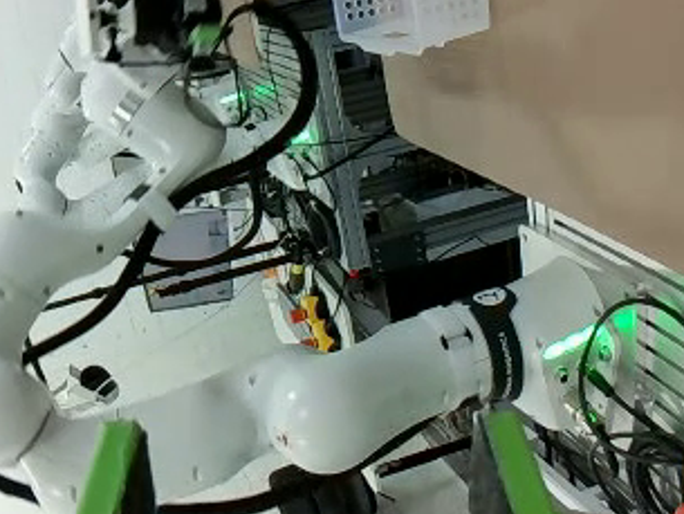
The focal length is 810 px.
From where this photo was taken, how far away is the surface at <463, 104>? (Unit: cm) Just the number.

78.0

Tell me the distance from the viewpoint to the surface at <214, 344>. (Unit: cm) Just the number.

423.4

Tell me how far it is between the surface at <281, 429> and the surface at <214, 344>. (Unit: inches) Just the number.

139.0

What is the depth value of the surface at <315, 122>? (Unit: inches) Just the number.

71.5

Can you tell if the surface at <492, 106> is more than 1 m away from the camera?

No

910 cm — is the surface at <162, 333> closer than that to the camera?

Yes

